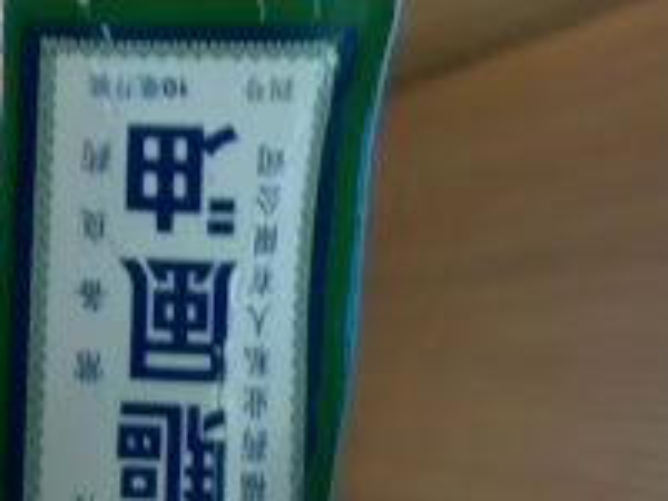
[INFO] the point at (x=265, y=128) observed depth: 79mm
[INFO] the point at (x=88, y=278) camera range: 76mm
[INFO] Euclidean the point at (x=145, y=459)–the point at (x=31, y=15): 33mm
[INFO] the point at (x=85, y=158) camera distance: 77mm
